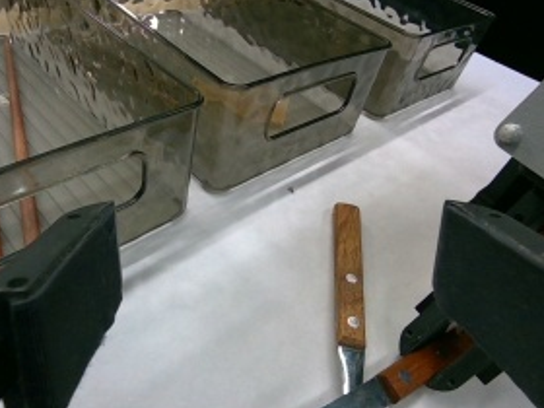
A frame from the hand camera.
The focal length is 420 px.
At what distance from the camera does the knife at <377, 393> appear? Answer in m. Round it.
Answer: Around 0.19 m.
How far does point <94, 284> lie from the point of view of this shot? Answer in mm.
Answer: It's roughly 79 mm from the lens.
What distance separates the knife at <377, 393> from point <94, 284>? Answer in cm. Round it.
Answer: It comes to 15 cm.
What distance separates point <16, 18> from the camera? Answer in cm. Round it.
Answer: 32 cm from the camera.
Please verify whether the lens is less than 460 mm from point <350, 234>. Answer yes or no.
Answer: yes
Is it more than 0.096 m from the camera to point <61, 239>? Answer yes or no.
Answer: no
